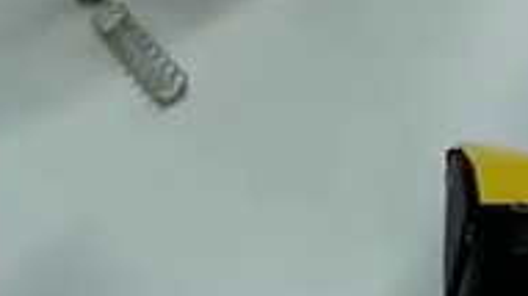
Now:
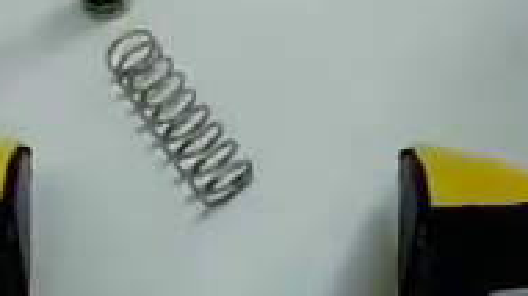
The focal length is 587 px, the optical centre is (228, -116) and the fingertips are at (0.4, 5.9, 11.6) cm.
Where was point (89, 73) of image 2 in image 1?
[82, 35]
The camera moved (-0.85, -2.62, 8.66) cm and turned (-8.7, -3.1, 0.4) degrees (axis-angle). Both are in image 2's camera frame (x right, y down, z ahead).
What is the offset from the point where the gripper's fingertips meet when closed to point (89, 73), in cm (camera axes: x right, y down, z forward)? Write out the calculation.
Same point in image 1: (82, 35)
Lens distortion: noticeable, but triangulation still works here
Without the rotation = (82, 35) rotated by (8.7, 3.1, -0.4) degrees = (119, -57)
Shift in y = -57 - 73 = -130 px
Pixels from centre = -57 - (-116) = 59 px
Depth = (focal length × move down - pixels from centre × move ahead) / shift = (587 × (-2.62) - 59 × 8.66) / (-130) = (-1537.94 - 510.94) / (-130) = -2048.88 / (-130) = 15.8 cm
Right of the camera ≈ -3.9 cm
Down from the camera ≈ 5.4 cm
From the fingertips = (right, down, depth) - fingertips = (-3.9, 5.4, 15.8) - (0.4, 5.9, 11.6) = (-4.3, -0.5, 4.2) cm
Between the fingers? no
